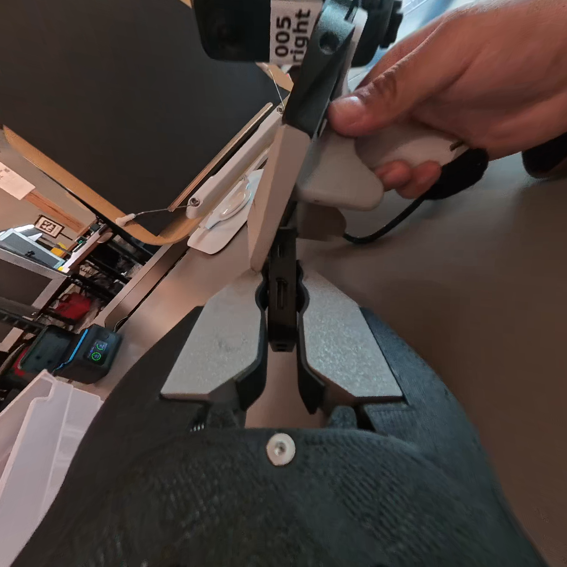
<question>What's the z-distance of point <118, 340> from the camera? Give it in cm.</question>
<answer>39.7 centimetres.</answer>
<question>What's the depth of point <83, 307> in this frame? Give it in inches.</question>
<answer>138.2 inches.</answer>
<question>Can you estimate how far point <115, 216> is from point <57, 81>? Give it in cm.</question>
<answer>18.5 centimetres.</answer>
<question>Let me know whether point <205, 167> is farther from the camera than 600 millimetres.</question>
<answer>No.</answer>
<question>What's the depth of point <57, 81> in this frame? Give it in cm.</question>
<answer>29.3 centimetres.</answer>
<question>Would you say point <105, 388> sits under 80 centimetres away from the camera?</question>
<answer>Yes.</answer>
